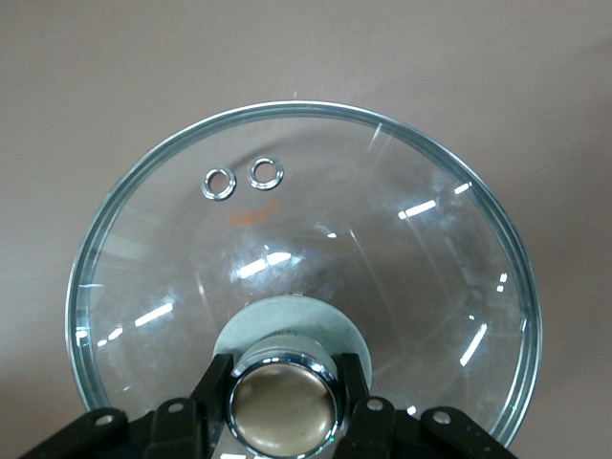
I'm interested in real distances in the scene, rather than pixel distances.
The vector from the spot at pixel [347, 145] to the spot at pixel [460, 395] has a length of 15.6 cm.
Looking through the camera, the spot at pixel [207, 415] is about 12.4 cm away.
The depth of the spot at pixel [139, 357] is 21.7 cm.
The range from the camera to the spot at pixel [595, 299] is 24.6 cm.
